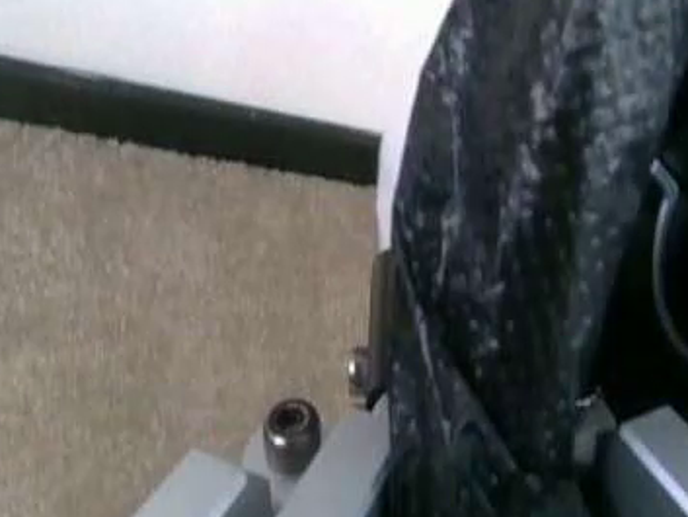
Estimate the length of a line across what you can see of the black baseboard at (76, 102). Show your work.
Real size ≈ 4.2 cm
Endpoints: (71, 130), (82, 75)
Size in pixels = sqrt((82 - 71)^2 + (130 - 75)^2) = 56 px
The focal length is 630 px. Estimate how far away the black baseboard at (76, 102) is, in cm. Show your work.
Depth = focal length * real size / size in pixels = 630 * 4.2 / 56 = 47.2 cm
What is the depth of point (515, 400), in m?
0.078
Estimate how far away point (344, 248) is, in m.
0.594
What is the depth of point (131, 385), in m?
0.462
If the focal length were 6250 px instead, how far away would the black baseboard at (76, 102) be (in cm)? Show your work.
Depth = focal length * real size / size in pixels = 6250 * 4.2 / 56 = 468.8 cm
